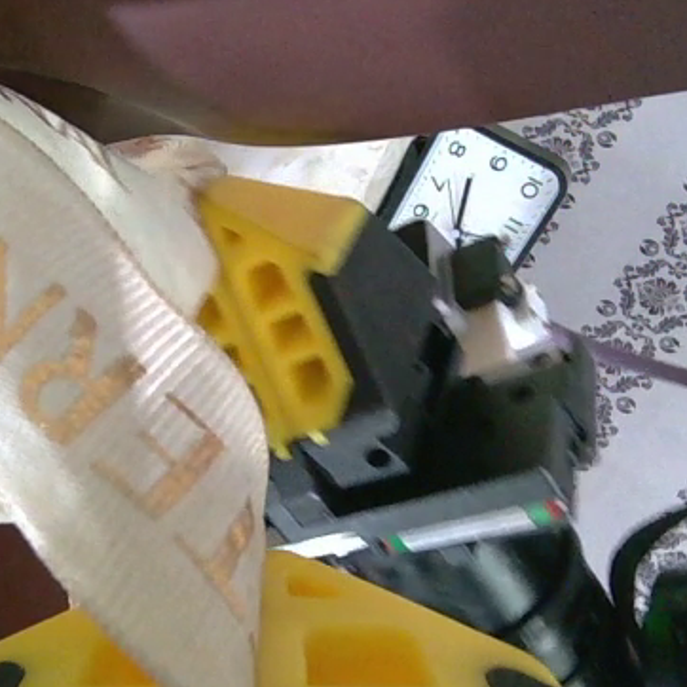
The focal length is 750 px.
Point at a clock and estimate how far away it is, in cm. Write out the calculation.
Pixel: (479, 183)
Edges: (404, 163), (553, 212)
Size in the image = sqrt((553 - 404)^2 + (212 - 163)^2) = 157 px
Physical size: about 10.4 cm
Distance from the camera = focal length * physical size / size in the image = 750 * 10.4 / 157 = 49.7 cm
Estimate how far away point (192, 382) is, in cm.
7.2
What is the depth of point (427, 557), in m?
0.17
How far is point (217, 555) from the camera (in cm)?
6.7
